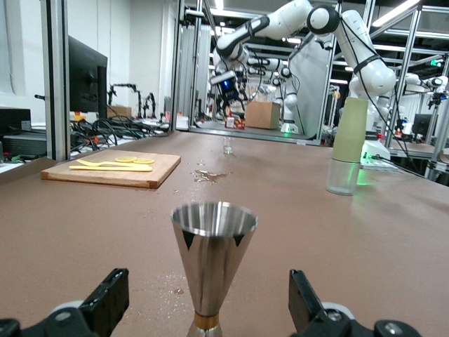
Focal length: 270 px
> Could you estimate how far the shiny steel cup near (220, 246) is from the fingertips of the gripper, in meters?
0.040 meters from the fingertips.
